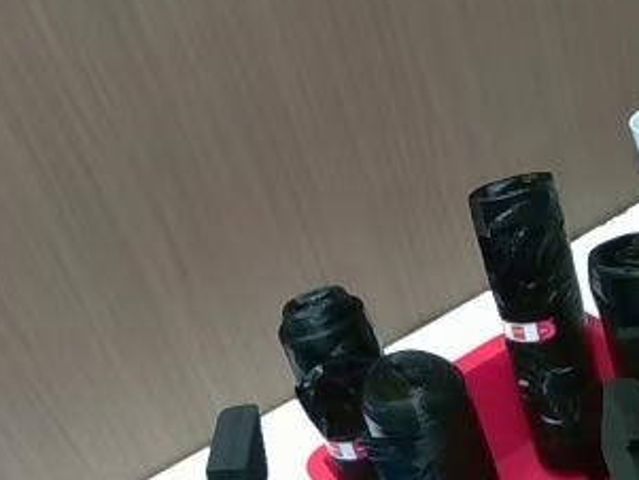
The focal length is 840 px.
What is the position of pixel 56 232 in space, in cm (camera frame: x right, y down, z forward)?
(-16.3, -0.6, 54.2)

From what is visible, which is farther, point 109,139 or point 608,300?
point 109,139

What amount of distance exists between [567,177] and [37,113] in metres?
0.405

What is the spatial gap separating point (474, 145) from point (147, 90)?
248 mm

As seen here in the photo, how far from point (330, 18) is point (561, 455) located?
0.313 meters

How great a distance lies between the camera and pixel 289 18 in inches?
21.75

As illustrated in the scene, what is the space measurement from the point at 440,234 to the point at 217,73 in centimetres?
21.4

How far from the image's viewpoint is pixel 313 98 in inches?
22.64

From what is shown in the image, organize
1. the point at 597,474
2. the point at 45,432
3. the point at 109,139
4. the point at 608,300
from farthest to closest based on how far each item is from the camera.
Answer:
the point at 45,432
the point at 109,139
the point at 597,474
the point at 608,300

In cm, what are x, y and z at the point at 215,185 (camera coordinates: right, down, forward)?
(-6.9, -3.7, 56.9)

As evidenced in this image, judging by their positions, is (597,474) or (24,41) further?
(24,41)

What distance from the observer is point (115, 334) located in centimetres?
57.5

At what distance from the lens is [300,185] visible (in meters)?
0.591

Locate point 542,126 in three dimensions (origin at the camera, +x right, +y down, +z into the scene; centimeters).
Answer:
(17.7, -9.0, 64.9)

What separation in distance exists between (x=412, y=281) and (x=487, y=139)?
0.123 m

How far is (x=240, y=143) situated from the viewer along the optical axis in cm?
56.6

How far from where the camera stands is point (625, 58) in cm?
65.7

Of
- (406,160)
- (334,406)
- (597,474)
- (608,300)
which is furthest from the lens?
(406,160)

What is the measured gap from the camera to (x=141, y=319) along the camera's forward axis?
1.897ft

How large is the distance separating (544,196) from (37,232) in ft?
1.022

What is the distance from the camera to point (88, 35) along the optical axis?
51.3 centimetres

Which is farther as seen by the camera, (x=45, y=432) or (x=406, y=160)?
(x=406, y=160)

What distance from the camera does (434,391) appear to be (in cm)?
31.3
